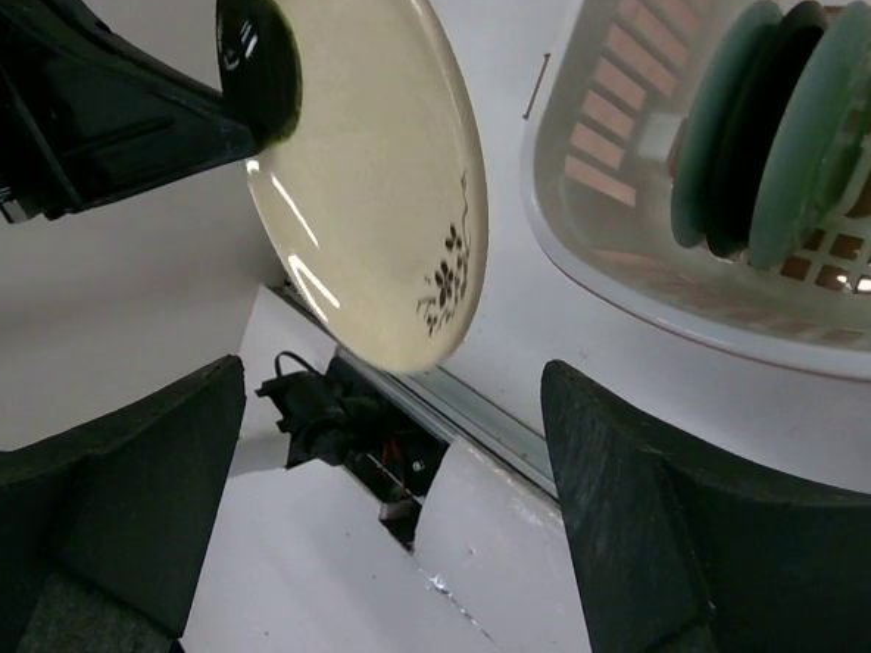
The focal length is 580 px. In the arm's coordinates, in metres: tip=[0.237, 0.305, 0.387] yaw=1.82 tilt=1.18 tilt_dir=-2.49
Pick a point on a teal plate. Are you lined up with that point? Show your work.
Teal plate: at (745, 41)
Spot straight below the gripper: (760, 378)
Error right in the image ≈ 0.039 m (as if seen from straight overhead; perspective puts the point's pixel left of the landing spot)
Error up in the image ≈ 0.178 m
Image right, in the arm's axes = (cos(yaw), sin(yaw)) = (cos(1.82), sin(1.82)) = (-0.247, 0.969)
Image up, in the arm's axes = (-sin(yaw), cos(yaw)) = (-0.969, -0.247)
Move = error right · image right + error up · image up = 0.039 · (-0.247, 0.969) + 0.178 · (-0.969, -0.247) = (-0.182, -0.006) m
New position = tip + move = (0.237, 0.305) + (-0.182, -0.006) = (0.055, 0.299) m
Distance to move = √((-0.182)² + (-0.006)²) = 0.182 m
Lined up (within 0.02 m)? 0.182 ≥ 0.02, so no
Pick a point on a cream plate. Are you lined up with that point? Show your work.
Cream plate: at (368, 196)
Spot straight below the gripper: (760, 378)
Error right in the image ≈ -0.039 m
Error up in the image ≈ 0.061 m
Image right, in the arm's axes = (cos(yaw), sin(yaw)) = (cos(1.82), sin(1.82)) = (-0.247, 0.969)
Image up, in the arm's axes = (-sin(yaw), cos(yaw)) = (-0.969, -0.247)
Move = error right · image right + error up · image up = -0.039 · (-0.247, 0.969) + 0.061 · (-0.969, -0.247) = (-0.049, -0.053) m
New position = tip + move = (0.237, 0.305) + (-0.049, -0.053) = (0.188, 0.252) m
Distance to move = √((-0.049)² + (-0.053)²) = 0.072 m
Lined up (within 0.02 m)? 0.072 ≥ 0.02, so no
